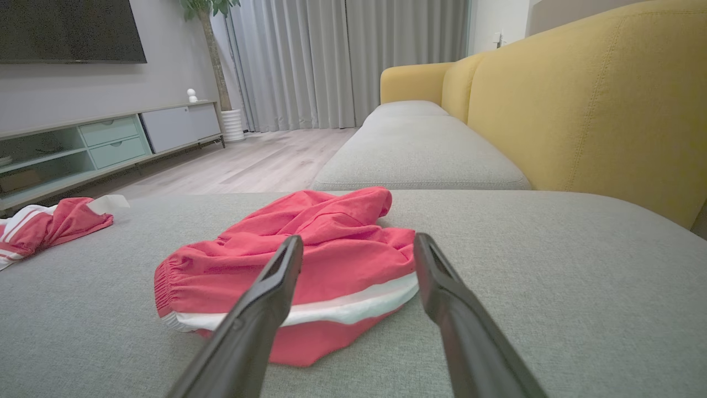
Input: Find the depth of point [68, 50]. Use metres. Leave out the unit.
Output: 1.75
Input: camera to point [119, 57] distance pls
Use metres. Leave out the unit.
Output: 2.11
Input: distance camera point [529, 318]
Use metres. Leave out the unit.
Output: 0.22
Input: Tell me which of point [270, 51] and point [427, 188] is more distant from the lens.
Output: point [270, 51]
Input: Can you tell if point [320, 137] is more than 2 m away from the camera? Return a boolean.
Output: True
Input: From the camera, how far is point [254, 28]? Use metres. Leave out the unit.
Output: 3.43
